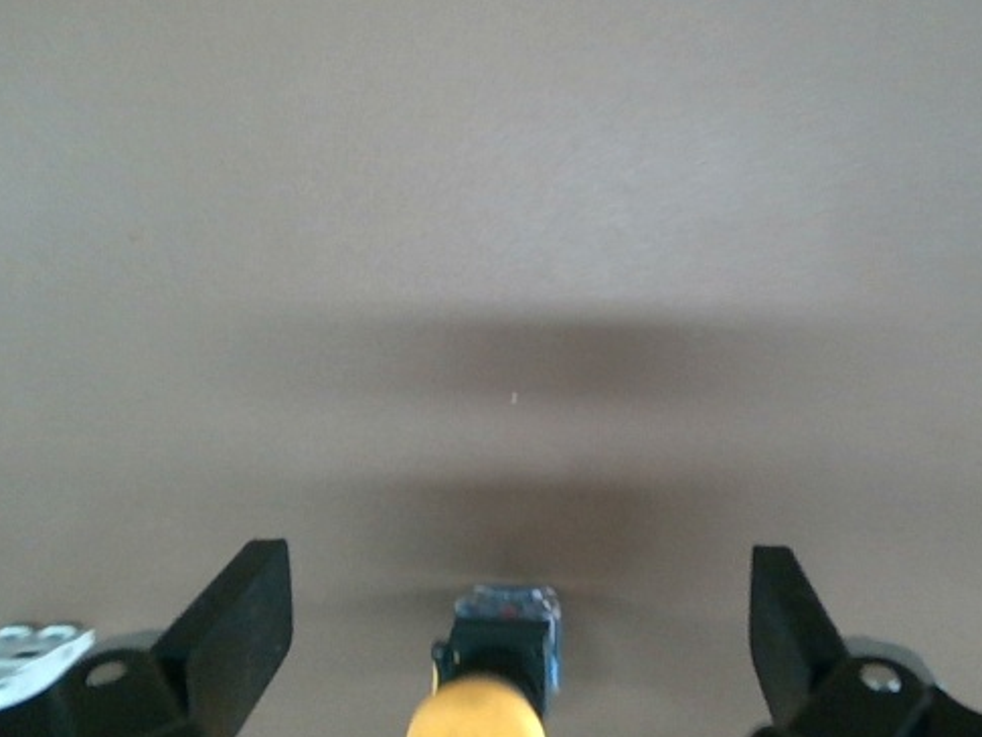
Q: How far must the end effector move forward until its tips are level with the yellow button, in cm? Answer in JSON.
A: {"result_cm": 3.8}
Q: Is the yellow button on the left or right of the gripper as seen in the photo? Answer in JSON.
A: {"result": "left"}
